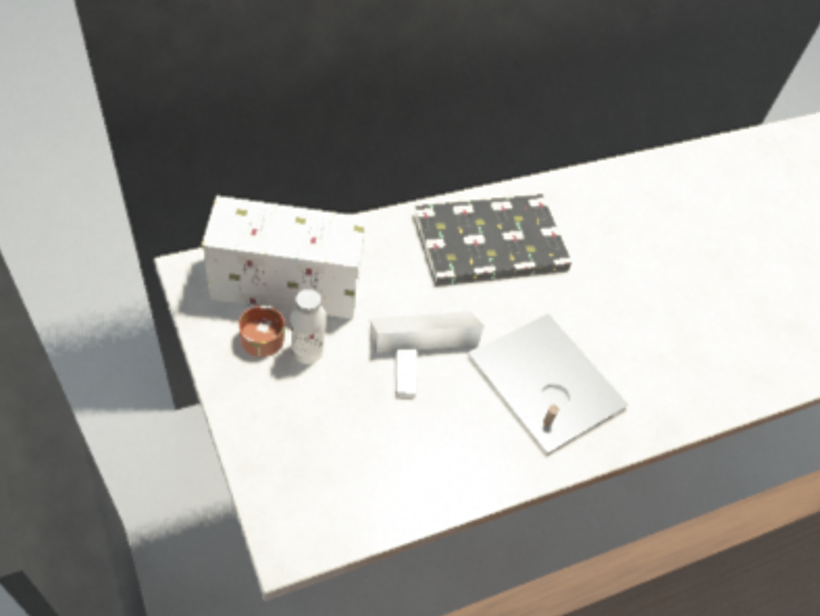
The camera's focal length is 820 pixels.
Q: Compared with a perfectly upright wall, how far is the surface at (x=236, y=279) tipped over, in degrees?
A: 0
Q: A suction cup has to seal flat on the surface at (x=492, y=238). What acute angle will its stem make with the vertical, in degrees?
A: 0
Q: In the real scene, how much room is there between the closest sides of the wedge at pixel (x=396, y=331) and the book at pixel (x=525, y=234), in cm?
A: 5
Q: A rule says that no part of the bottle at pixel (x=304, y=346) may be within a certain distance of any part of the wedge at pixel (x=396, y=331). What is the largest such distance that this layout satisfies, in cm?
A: 7
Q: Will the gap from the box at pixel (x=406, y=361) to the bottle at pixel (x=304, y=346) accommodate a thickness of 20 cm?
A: No
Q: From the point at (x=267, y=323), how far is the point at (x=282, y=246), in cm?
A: 12
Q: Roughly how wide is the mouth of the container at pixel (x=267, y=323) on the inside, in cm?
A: 6
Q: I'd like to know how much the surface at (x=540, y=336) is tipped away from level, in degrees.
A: 0
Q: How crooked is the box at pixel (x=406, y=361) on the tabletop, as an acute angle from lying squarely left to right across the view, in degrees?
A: 90
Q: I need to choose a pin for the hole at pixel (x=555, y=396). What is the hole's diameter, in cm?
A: 4
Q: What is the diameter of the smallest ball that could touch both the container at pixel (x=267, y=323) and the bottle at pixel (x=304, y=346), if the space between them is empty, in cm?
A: 1
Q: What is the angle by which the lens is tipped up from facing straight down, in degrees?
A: 39
